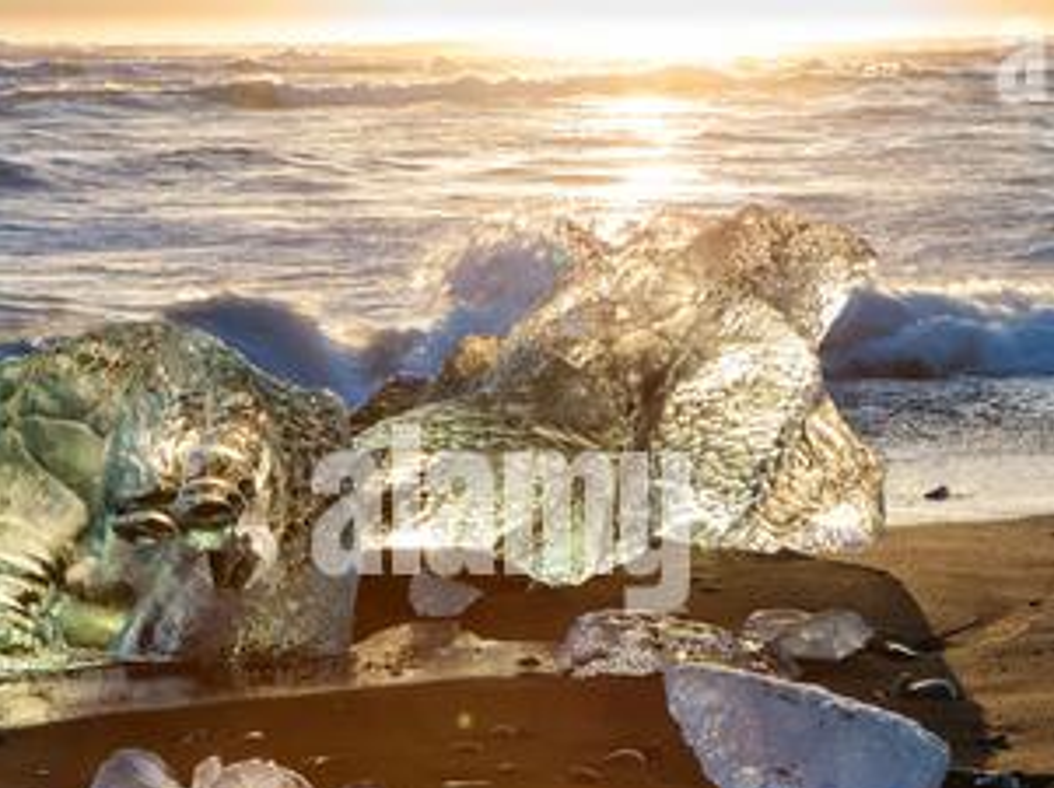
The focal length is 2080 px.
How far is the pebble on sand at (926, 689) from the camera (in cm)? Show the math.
Opposite edges: (900, 687), (959, 689)
True span ≈ 10.7 cm
Span in the image = √((959 − 900)² + (689 − 687)²) = 59 px
Depth = focal length × true span / span in the image = 2080 × 10.7 / 59 = 377.2 cm
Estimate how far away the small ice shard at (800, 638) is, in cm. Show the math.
Opposite edges: (743, 633), (875, 633)
True span ≈ 25.6 cm
Span in the image = 875 − 743 = 132 px
Depth = focal length × true span / span in the image = 2080 × 25.6 / 132 = 403.4 cm
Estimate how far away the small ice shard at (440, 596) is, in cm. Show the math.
Opposite edges: (407, 590), (482, 596)
True span ≈ 16.0 cm
Span in the image = √((482 − 407)² + (596 − 590)²) = 75 px
Depth = focal length × true span / span in the image = 2080 × 16.0 / 75 = 443.7 cm
